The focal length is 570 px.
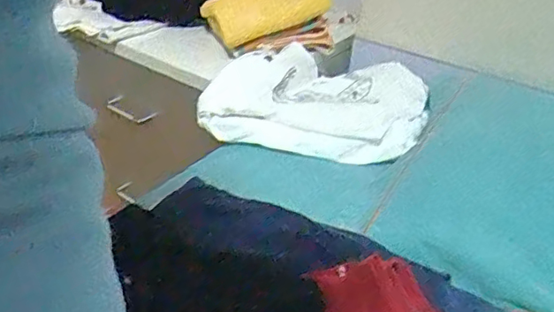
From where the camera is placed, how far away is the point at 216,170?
748mm

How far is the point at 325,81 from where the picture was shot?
932mm

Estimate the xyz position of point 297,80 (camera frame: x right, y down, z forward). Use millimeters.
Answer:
(32, -119, 897)

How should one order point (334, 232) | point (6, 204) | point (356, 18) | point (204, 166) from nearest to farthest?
point (6, 204) < point (334, 232) < point (204, 166) < point (356, 18)

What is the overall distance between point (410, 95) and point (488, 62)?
122 mm

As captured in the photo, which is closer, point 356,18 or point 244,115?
point 244,115

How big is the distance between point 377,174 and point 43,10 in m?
0.525

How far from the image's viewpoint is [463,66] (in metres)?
0.871

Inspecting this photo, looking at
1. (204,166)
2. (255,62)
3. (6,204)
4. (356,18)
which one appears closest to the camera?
(6,204)

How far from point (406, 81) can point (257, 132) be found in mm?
274

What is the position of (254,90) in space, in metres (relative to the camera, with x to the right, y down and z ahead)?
(-0.036, -0.102, 0.883)

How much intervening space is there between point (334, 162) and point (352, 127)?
8.6 cm

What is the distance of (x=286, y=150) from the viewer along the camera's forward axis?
0.760 m

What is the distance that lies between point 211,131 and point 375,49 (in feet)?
1.255

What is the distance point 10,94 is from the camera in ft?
0.798

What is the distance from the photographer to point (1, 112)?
24.3cm

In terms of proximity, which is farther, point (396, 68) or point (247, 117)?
point (396, 68)

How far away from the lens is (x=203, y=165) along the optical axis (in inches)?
29.72

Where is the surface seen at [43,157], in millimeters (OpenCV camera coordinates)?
(-104, 1, 249)

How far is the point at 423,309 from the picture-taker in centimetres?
42.6

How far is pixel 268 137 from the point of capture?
2.548 ft

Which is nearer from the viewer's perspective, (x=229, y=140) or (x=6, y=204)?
(x=6, y=204)

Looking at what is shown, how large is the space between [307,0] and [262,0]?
0.087 meters
